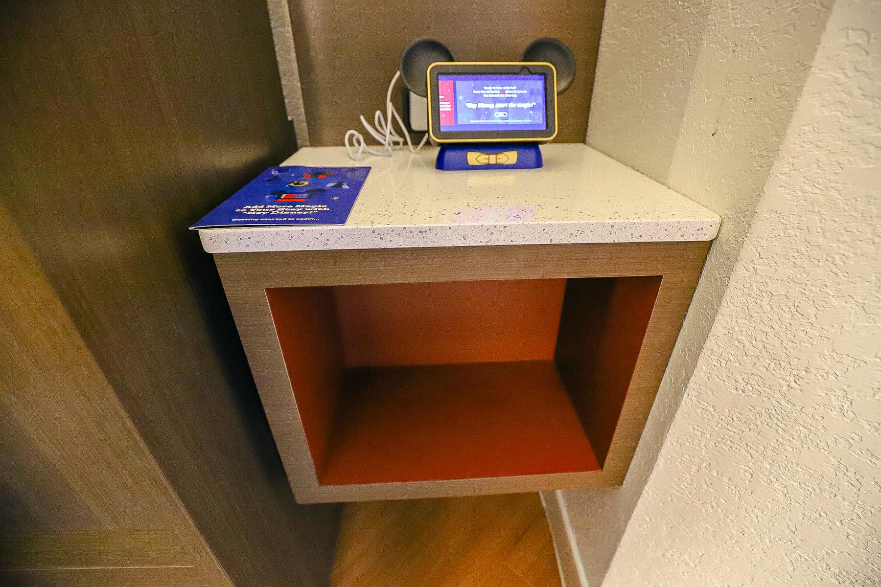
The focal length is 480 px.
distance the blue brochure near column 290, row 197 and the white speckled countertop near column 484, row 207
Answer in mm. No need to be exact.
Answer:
158
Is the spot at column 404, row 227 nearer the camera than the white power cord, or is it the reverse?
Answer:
spot at column 404, row 227
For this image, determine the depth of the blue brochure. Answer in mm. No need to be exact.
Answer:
389
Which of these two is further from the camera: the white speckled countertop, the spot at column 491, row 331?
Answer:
spot at column 491, row 331
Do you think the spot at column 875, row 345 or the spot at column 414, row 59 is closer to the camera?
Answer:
spot at column 875, row 345
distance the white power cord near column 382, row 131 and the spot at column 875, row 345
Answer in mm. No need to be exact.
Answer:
501
